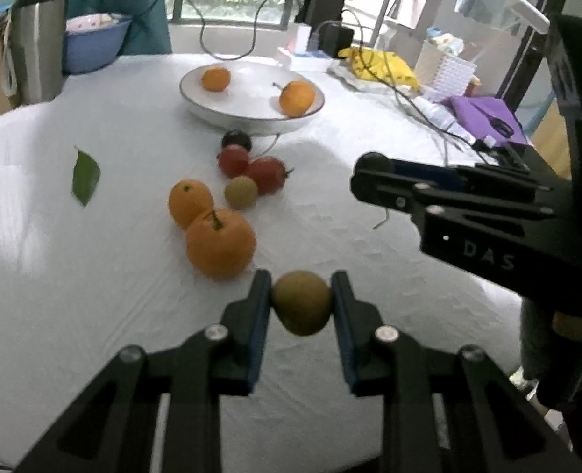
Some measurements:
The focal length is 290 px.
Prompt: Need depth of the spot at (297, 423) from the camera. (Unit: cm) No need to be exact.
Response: Around 13 cm.

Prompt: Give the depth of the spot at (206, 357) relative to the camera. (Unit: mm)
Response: Somewhere near 71 mm.

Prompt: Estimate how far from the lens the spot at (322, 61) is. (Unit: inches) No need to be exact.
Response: The camera is 18 in from the spot at (322, 61).

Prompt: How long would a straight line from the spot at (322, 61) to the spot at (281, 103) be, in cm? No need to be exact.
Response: They're about 23 cm apart.

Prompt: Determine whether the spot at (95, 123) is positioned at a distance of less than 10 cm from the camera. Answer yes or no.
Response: no

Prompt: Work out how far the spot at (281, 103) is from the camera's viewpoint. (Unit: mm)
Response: Close to 301 mm.

